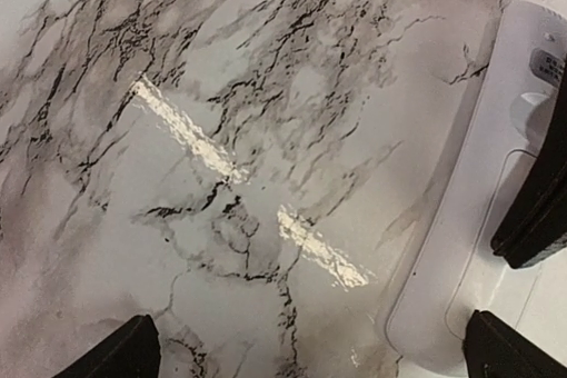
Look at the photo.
Forward gap along the tool axis between gripper tips and the grey label near (546,66)?
Options: 6 mm | 51 mm | 25 mm | 12 mm
Answer: 51 mm
Left/right offset of the grey label near (546,66) with respect to the end effector?
Options: left 83 mm | right 83 mm
Answer: right 83 mm
